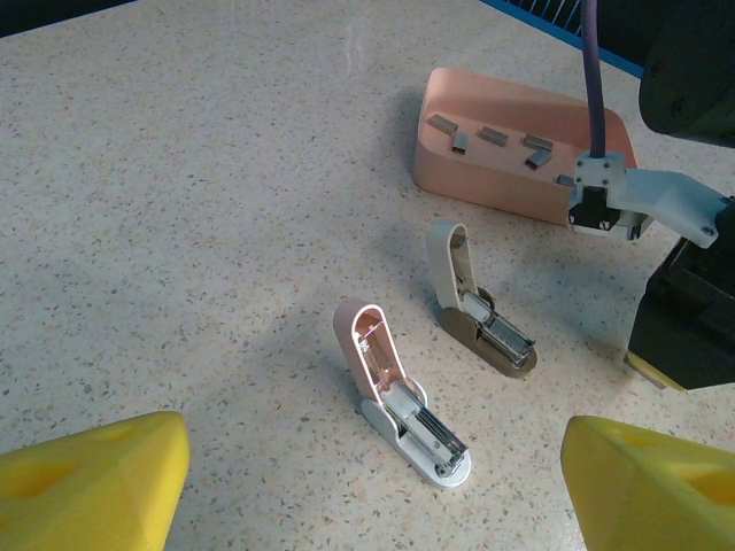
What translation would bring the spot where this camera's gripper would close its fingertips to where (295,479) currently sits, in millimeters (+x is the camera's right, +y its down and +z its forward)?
(-38, 71, 136)

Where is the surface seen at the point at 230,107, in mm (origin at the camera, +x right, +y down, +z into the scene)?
(-122, -150, 397)

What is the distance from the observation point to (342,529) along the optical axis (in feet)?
0.717

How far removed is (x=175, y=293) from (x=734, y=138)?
0.289 meters

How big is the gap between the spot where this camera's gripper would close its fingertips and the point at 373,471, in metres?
0.160

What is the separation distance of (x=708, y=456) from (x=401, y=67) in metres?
0.481

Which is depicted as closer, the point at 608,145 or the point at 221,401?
the point at 221,401

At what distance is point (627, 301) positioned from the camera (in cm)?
33.3

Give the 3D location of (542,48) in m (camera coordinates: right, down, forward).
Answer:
(0.221, -0.285, 0.558)

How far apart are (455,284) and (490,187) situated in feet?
0.378

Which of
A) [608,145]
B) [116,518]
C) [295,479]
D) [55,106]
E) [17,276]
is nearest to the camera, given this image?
[116,518]

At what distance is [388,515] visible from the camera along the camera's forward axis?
0.225 meters

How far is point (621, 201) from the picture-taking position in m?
0.235

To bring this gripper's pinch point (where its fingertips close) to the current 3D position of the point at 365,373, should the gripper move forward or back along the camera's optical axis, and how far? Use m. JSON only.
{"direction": "forward", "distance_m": 0.131}

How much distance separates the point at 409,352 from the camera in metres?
0.281

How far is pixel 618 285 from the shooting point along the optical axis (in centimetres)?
34.1

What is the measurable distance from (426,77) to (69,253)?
37.4 centimetres

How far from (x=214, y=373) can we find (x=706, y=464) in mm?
235

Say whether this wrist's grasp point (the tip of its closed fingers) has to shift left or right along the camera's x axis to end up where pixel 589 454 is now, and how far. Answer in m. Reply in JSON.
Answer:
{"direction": "right", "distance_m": 0.040}

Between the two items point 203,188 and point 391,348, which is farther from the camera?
point 203,188

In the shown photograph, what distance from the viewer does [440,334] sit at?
0.292 meters

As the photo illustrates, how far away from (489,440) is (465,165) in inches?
7.49

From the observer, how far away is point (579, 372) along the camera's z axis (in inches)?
11.43

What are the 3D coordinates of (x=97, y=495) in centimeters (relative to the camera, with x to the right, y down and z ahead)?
(-3.9, 3.2, 6.4)

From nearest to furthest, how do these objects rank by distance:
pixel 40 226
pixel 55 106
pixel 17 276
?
pixel 17 276, pixel 40 226, pixel 55 106

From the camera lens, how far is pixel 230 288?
28.9 centimetres

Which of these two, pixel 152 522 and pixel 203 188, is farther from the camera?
pixel 203 188
